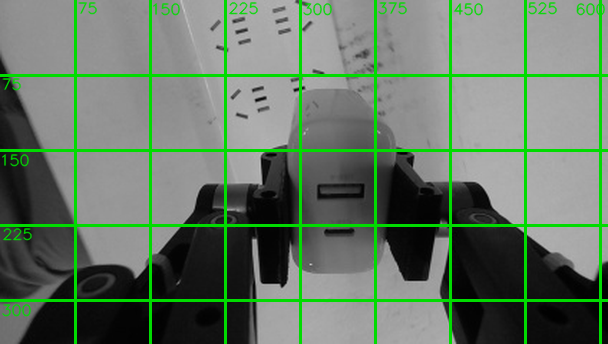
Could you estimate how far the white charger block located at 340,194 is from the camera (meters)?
0.094 metres or so.
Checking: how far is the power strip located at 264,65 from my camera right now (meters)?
Approximately 0.195 metres.
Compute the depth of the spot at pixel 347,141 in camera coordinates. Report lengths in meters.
0.089 metres or so.
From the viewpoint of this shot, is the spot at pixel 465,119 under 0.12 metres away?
no
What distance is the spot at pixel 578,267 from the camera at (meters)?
Approximately 0.271 metres.
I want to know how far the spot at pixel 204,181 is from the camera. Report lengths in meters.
That's 0.236 metres.
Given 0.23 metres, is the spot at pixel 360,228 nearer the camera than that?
yes
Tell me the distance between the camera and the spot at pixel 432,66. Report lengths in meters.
The camera is 0.230 metres from the spot at pixel 432,66.
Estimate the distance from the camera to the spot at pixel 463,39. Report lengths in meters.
Looks like 0.227 metres.
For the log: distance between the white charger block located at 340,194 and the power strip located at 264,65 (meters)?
The distance is about 0.129 metres.
